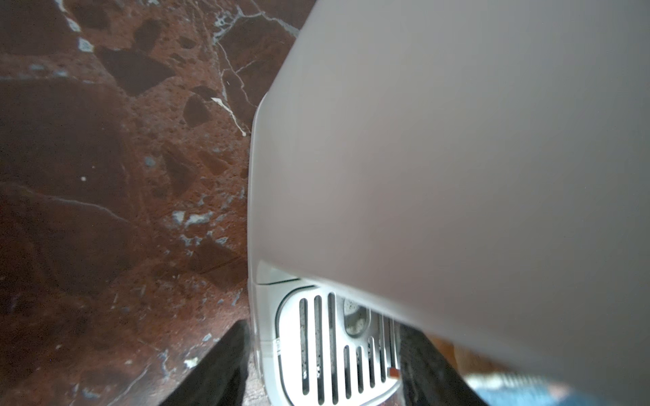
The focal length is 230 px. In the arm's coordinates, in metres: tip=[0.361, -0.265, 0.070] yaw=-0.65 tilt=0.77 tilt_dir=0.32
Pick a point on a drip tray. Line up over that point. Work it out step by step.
Drip tray: pixel (337, 345)
Going straight down, the gripper lands at: (284, 301)
Error right in the picture: about 0.035 m
Error up in the picture: about -0.029 m
Picture right, in the arm's axes = (cos(yaw), sin(yaw)) = (cos(-0.65), sin(-0.65)) = (0.796, -0.605)
Picture up, in the arm's axes = (-sin(yaw), cos(yaw)) = (0.605, 0.796)
Move = error right * picture right + error up * picture up = 0.035 * (0.796, -0.605) + (-0.029) * (0.605, 0.796) = (0.010, -0.044) m
Target = tip + move = (0.361, -0.265) + (0.010, -0.044) = (0.371, -0.309) m
Length of the move = sqrt(0.010^2 + (-0.044)^2) = 0.045 m
Already lined up (within 0.02 m)? 0.045 >= 0.02, so no
